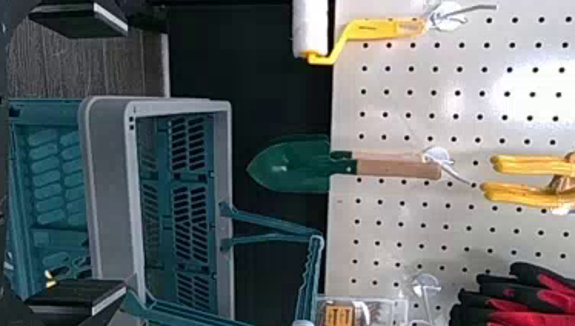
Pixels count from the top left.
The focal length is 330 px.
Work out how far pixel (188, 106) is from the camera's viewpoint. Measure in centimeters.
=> 27.7
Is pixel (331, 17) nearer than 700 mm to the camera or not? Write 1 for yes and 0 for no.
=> 1
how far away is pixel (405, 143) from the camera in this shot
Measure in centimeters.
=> 44.2
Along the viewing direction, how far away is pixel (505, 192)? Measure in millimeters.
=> 361
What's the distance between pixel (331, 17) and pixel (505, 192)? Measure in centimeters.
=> 31.2
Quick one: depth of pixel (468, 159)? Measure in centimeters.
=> 43.4
